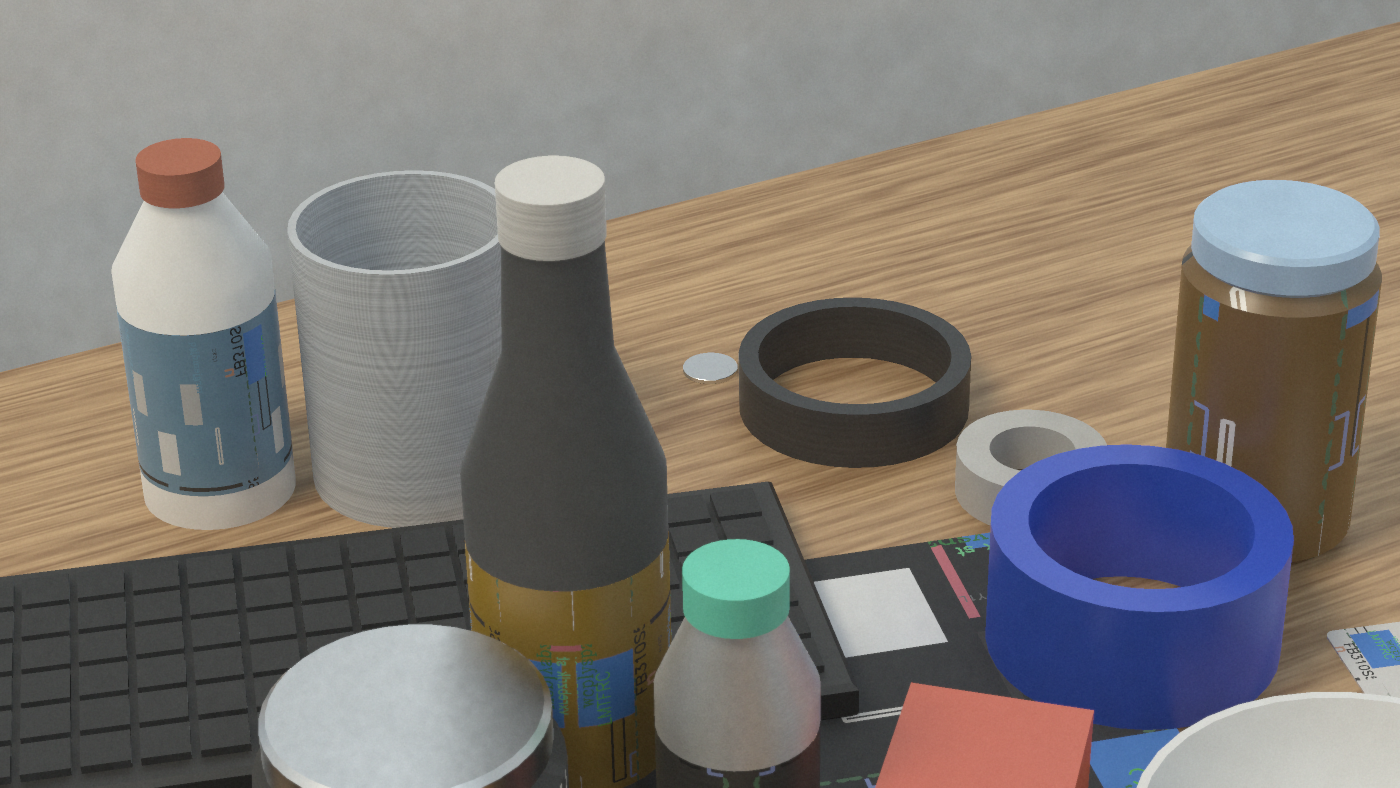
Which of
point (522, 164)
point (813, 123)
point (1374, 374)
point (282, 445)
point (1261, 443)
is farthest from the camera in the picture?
point (813, 123)

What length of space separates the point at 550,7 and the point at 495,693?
0.60m

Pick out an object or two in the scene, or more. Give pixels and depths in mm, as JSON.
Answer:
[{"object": "mug", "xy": [395, 338], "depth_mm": 973}]

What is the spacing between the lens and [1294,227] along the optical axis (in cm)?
93.8

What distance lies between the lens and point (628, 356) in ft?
3.68

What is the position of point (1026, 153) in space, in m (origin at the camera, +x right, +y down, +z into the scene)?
(0.153, -0.113, 1.277)

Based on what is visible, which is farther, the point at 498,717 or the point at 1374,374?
the point at 1374,374

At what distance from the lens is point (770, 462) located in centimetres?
105.1

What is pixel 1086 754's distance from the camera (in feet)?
2.68

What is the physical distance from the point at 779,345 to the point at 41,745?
0.35 m

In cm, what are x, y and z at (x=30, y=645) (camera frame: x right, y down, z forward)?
(-22.7, 8.5, 92.5)

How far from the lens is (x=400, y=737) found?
745 mm

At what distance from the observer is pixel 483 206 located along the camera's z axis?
3.348 ft

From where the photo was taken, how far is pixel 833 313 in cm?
110.6

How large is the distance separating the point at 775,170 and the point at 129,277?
1.646 feet

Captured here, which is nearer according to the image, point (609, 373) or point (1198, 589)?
point (609, 373)

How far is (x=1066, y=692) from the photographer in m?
0.91
